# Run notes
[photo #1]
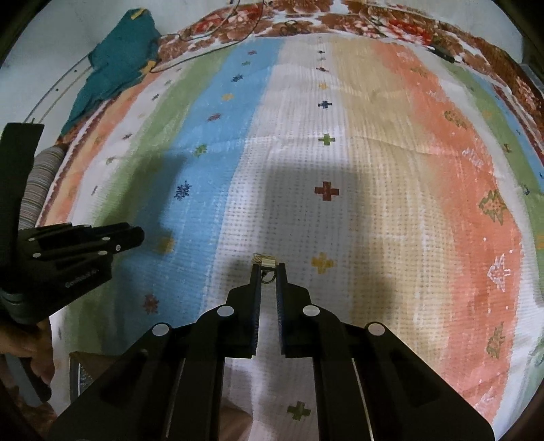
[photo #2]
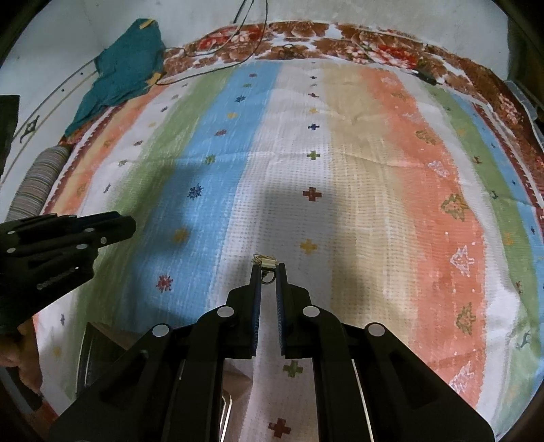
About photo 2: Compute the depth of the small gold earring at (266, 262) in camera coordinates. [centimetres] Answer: It's about 12.5 cm away.
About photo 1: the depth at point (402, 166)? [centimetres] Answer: Around 16.0 cm.
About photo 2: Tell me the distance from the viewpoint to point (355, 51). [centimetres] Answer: Around 44.5 cm.
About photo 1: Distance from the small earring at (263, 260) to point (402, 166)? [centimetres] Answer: They're about 15.0 cm apart.
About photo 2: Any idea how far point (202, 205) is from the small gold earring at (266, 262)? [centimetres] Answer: Around 14.2 cm, point to point.
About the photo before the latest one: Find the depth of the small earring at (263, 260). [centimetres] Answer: Roughly 12.5 cm.
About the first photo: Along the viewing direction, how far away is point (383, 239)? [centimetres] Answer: It's roughly 14.1 cm from the lens.
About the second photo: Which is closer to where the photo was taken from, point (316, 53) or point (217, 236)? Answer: Closer: point (217, 236)
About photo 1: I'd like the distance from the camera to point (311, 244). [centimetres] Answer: It's roughly 15.1 cm from the lens.
